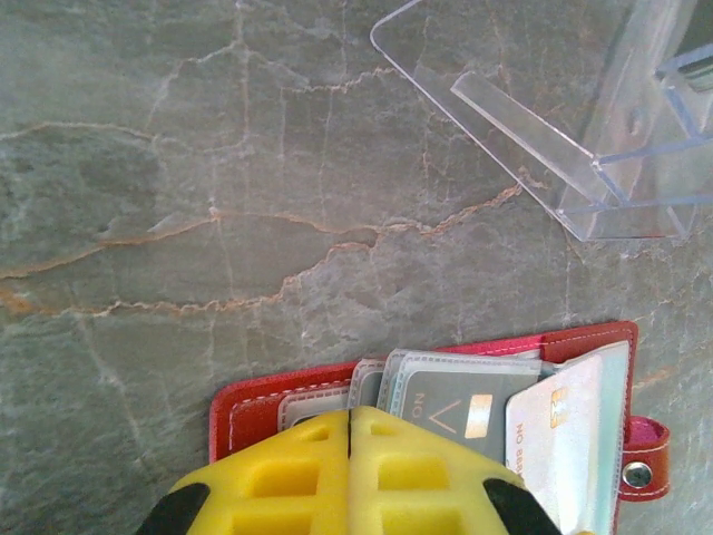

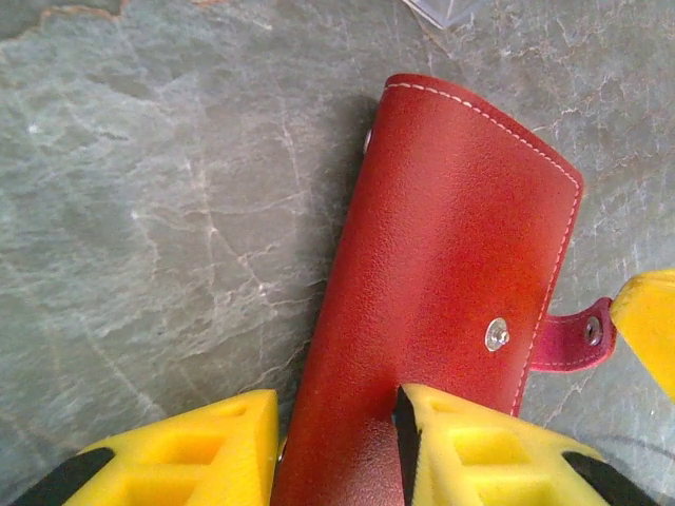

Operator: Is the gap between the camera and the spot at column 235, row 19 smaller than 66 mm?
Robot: nope
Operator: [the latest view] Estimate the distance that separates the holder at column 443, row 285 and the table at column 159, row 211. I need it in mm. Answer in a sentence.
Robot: The 3D distance between the holder at column 443, row 285 and the table at column 159, row 211 comes to 63 mm.
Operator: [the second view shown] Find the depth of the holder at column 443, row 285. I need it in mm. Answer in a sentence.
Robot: In camera coordinates, the holder at column 443, row 285 has a depth of 97 mm.
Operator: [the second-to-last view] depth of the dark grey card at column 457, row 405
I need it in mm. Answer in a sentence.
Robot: The distance between the lens and the dark grey card at column 457, row 405 is 108 mm.
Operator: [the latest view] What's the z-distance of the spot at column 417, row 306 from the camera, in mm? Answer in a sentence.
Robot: The picture puts the spot at column 417, row 306 at a depth of 93 mm.
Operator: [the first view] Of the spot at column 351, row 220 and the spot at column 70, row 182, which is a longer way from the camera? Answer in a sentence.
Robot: Between the spot at column 70, row 182 and the spot at column 351, row 220, the one that lies farther from the camera is the spot at column 351, row 220.
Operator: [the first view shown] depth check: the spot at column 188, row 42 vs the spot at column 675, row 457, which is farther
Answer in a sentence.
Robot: Of the spot at column 188, row 42 and the spot at column 675, row 457, the camera is farther from the spot at column 675, row 457.
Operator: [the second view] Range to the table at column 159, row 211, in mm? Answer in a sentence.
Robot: The table at column 159, row 211 lies at roughly 80 mm from the camera.
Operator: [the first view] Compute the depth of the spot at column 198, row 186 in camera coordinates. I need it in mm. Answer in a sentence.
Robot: The spot at column 198, row 186 has a depth from the camera of 79 mm.
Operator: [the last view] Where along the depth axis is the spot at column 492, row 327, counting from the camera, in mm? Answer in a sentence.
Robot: The distance from the camera to the spot at column 492, row 327 is 109 mm.
